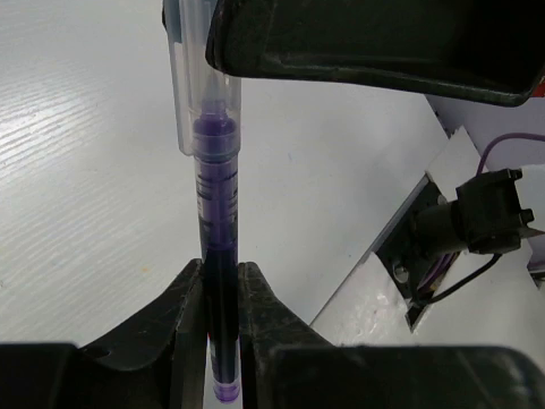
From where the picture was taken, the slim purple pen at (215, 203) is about 106 mm away.
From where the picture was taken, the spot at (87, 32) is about 360 mm away.
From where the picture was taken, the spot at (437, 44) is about 95 mm away.
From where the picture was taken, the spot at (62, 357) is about 38 mm away.
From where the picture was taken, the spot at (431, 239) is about 568 mm away.
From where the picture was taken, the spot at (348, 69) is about 84 mm away.
